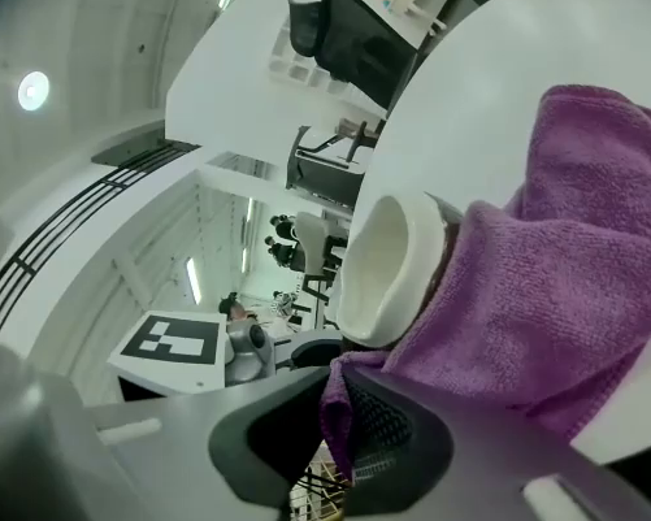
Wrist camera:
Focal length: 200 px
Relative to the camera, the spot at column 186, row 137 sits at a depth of 2.96 metres.
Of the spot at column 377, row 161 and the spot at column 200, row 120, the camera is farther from the spot at column 200, row 120.
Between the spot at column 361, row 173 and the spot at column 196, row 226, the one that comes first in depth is the spot at column 361, row 173.
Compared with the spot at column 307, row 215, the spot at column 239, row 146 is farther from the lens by 1.94 metres.
